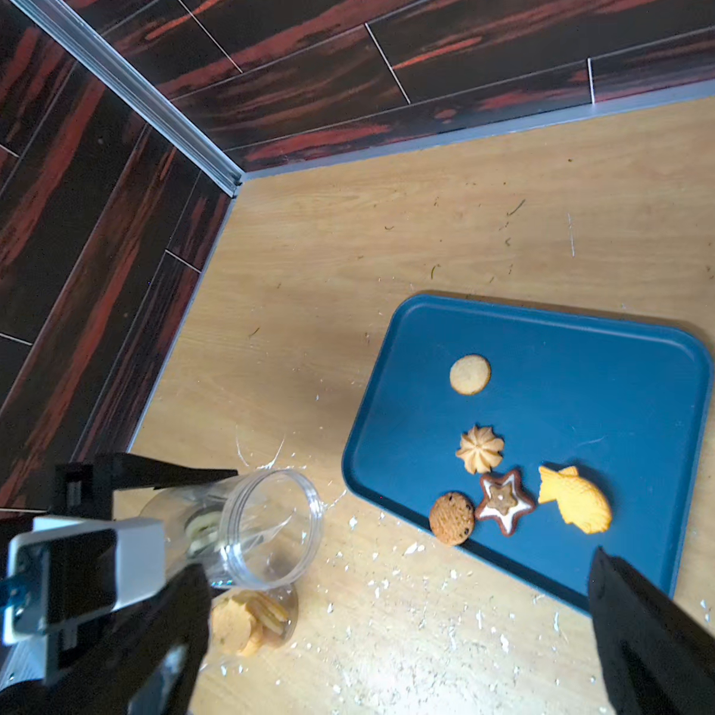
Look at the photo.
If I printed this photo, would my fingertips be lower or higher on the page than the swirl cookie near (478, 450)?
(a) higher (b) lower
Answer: b
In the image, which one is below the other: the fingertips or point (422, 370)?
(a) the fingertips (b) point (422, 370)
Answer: a
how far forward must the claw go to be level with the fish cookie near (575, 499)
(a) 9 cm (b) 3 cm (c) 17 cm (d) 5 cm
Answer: c
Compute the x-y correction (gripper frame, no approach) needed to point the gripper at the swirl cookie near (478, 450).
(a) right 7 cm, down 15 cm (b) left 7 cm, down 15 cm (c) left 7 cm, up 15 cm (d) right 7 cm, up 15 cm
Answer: a
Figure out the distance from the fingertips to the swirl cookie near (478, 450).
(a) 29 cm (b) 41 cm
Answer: a
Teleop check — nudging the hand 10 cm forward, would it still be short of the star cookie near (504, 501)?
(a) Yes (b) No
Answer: a
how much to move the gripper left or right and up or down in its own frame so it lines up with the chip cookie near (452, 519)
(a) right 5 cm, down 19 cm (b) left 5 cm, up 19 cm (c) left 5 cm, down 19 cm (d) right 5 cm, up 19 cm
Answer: a
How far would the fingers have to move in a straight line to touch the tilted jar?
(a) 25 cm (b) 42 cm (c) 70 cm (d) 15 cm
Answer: d
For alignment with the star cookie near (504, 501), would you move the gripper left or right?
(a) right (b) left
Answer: a
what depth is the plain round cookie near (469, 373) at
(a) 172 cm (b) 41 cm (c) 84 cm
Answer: b
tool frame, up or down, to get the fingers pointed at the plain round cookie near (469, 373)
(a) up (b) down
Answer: b
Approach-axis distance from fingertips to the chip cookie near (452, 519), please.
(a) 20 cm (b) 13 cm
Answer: a
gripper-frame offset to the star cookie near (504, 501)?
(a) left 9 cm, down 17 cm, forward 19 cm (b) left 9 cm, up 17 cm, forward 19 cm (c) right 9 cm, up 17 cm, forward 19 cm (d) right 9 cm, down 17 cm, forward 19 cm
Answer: d
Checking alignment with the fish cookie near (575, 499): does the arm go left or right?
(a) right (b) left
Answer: a
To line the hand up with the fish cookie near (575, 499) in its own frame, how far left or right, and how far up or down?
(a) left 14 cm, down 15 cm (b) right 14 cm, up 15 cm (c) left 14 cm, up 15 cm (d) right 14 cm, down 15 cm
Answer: d
